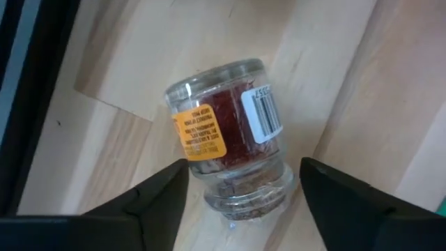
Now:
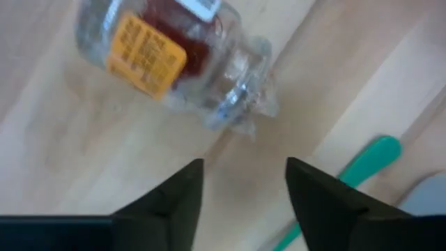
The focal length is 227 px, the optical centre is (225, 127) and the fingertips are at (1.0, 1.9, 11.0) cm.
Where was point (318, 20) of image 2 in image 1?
[359, 77]
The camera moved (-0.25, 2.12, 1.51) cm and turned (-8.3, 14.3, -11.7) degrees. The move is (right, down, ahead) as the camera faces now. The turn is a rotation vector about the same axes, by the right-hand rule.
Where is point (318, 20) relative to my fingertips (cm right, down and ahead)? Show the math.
Match in image 1: (359, 77)
Lens distortion: small
Corrected for the turn = (359, 77) rotated by (8.3, -14.3, 11.7) degrees = (304, 70)
Parallax in y = 70 - 20 = 50 px
Pixels from centre = 70 - 127 = -57 px
Depth = (focal length * move down - pixels from centre * move ahead) / parallax = (227 * 2.12 - (-57) * 1.51) / 50 = (481.24 - (-86.07)) / 50 = 567.31 / 50 = 11.3 cm
Right of the camera = (x - centre x) * depth / focal length = (318 - 225) * 11.3 / 227 = 4.6 cm
Down from the camera = (y - centre y) * depth / focal length = (20 - 127) * 11.3 / 227 = -5.3 cm
Offset = (right, down, depth) - fingertips = (4.6, -5.3, 11.3) - (1.0, 1.9, 11.0) = (3.6, -7.2, 0.3) cm
Between the fingers? no
